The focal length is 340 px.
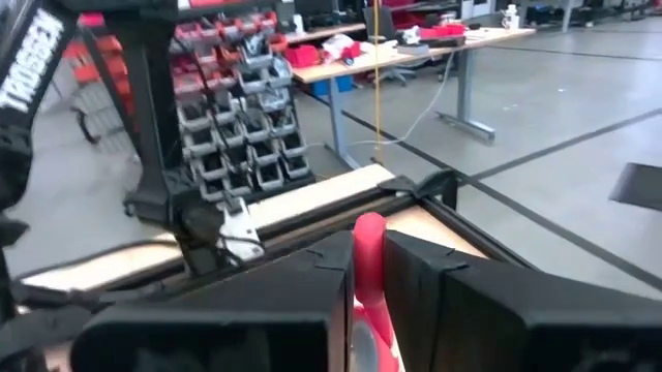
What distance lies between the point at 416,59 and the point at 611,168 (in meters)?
1.389

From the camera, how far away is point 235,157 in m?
2.023

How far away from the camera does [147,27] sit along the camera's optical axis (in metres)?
0.363

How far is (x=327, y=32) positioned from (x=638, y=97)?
2.874 metres

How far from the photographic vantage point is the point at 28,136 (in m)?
0.283

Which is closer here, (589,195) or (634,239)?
(634,239)

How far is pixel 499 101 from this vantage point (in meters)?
3.216

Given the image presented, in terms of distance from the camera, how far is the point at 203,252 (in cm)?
46.7

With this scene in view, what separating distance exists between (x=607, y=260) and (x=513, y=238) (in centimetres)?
37.9

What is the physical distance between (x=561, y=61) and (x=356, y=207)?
470.1cm

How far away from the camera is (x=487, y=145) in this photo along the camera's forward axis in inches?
99.51

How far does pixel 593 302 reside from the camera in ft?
0.164

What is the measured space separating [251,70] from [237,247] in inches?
60.90

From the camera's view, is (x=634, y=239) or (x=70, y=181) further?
(x=70, y=181)

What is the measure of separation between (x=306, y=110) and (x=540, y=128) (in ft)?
7.203

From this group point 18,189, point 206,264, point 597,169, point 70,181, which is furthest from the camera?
point 70,181

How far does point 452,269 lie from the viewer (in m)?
0.068

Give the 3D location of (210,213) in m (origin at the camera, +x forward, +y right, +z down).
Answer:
(0.445, -0.162, 0.035)

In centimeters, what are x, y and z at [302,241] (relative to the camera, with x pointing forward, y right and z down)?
(52.6, -4.7, 8.5)

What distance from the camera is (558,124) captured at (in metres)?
2.653

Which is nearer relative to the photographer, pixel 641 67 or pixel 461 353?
pixel 461 353

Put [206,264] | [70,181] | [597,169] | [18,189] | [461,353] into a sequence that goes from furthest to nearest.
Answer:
[70,181], [597,169], [206,264], [18,189], [461,353]

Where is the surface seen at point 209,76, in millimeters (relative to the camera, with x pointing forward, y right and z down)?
(1854, -682, -611)
